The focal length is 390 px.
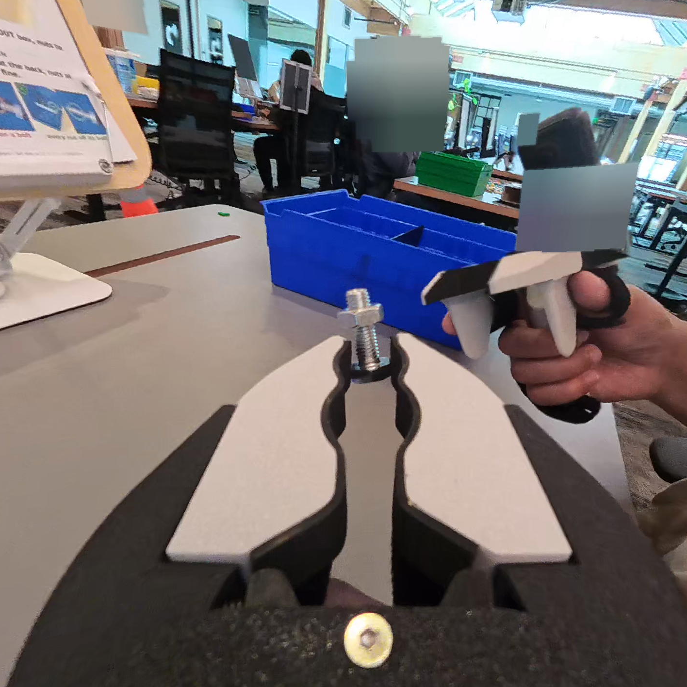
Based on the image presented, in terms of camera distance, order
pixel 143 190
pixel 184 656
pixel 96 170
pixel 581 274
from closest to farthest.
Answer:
pixel 184 656 < pixel 581 274 < pixel 96 170 < pixel 143 190

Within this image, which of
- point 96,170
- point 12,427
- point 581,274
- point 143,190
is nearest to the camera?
point 581,274

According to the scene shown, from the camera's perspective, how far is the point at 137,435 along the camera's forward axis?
0.908 ft

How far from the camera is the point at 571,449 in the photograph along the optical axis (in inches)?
12.20

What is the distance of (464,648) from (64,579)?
0.059m

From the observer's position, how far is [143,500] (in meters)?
0.073

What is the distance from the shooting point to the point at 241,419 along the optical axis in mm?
91

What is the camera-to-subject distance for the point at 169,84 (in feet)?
8.022

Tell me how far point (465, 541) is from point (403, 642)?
0.020m

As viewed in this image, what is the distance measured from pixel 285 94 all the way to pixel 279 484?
356.5cm

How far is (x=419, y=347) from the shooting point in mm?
116

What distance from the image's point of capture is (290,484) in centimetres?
7.4

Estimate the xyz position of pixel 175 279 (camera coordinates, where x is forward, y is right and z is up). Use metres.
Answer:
(0.509, -0.204, 0.077)

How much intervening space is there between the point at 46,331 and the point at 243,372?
0.181 m

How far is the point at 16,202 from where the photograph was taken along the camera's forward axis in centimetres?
302.4

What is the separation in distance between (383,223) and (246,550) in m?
0.608

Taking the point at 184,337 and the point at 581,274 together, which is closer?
the point at 581,274

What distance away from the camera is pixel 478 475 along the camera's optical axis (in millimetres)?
73

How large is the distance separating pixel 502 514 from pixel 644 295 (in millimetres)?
246

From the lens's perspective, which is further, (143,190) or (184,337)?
(143,190)

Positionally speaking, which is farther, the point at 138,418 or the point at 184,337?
the point at 184,337

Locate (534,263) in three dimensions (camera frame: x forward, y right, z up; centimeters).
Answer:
(18.2, 9.2, 3.8)

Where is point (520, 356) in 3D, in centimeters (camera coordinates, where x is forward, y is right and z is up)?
(26.0, 12.3, -1.0)
